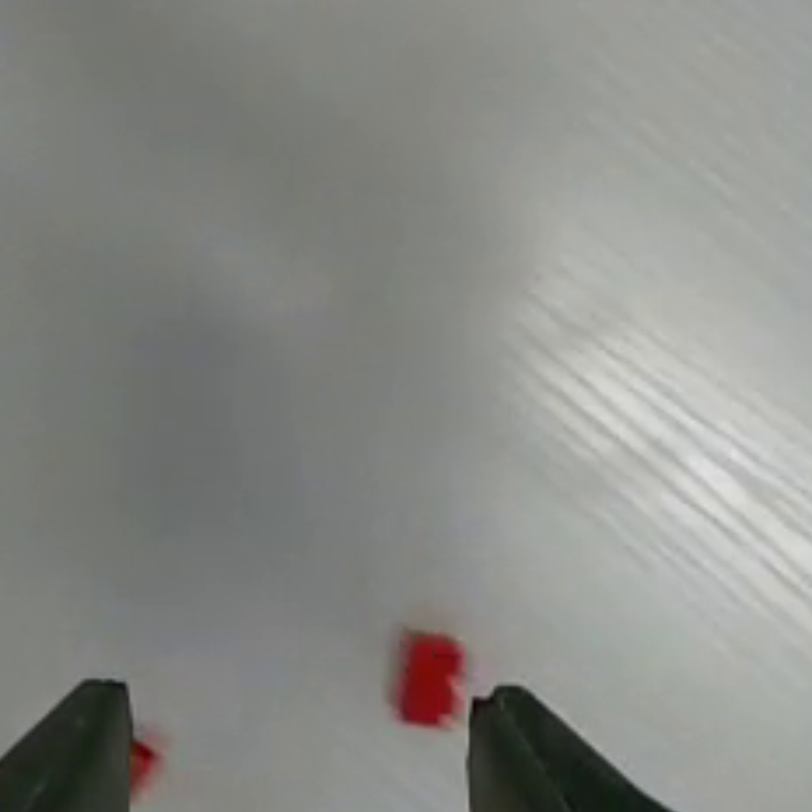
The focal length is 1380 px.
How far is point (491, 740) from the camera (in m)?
0.133
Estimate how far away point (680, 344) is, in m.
0.252
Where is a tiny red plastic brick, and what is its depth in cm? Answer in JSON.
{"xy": [432, 663], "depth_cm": 26.6}
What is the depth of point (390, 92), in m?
0.246
